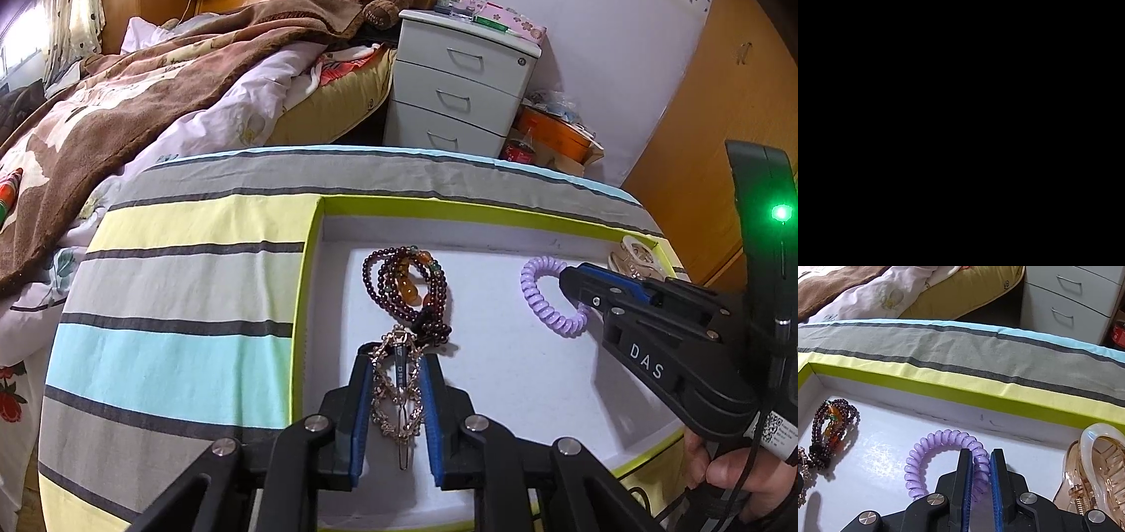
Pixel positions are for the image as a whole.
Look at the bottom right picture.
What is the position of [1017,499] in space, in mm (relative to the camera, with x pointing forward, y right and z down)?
(76, 21, 38)

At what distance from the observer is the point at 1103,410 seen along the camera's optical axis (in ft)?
0.477

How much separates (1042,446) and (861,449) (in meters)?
0.122

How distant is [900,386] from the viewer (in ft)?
0.458

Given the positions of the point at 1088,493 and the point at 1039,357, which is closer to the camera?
the point at 1088,493

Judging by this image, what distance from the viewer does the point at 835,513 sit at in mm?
112

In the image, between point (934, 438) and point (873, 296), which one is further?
point (873, 296)

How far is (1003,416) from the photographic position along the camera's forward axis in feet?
0.423

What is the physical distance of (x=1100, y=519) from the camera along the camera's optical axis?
56mm

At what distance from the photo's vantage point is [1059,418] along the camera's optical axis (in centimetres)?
11.6

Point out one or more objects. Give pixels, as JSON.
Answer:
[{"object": "purple coil hair tie", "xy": [938, 457]}, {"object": "gold hair clip", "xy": [801, 500]}, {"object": "dark red bead bracelet", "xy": [833, 433]}]

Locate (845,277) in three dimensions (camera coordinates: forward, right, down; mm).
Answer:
(534, -365, -369)

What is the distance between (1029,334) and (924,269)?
464mm

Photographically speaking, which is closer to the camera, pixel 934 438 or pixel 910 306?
pixel 934 438

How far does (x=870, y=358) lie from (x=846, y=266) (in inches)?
28.31

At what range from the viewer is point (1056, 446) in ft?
0.425

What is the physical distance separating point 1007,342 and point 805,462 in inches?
7.78

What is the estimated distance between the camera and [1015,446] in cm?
13.3
